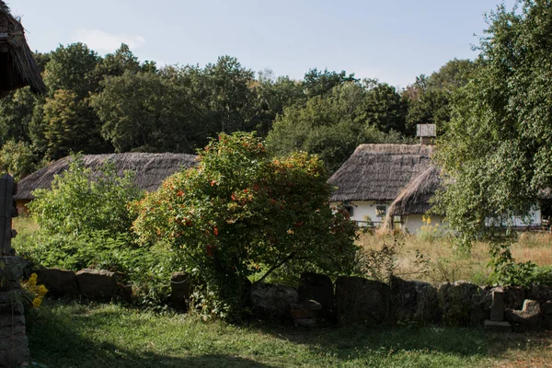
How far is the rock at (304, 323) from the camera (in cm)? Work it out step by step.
Edge pixels: (294, 322), (316, 322)
Real size ≈ 35.9 cm
Size in pixels = 316 − 294 = 22 px
Focal length ≈ 580 px
Depth = focal length × real size / size in pixels = 580 × 35.9 / 22 = 946.5 cm
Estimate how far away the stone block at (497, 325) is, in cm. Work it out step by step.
Edge pixels: (484, 325), (511, 327)
Real size ≈ 40.5 cm
Size in pixels = √((511 − 484)² + (327 − 325)²) = 27 px
Depth = focal length × real size / size in pixels = 580 × 40.5 / 27 = 870.0 cm
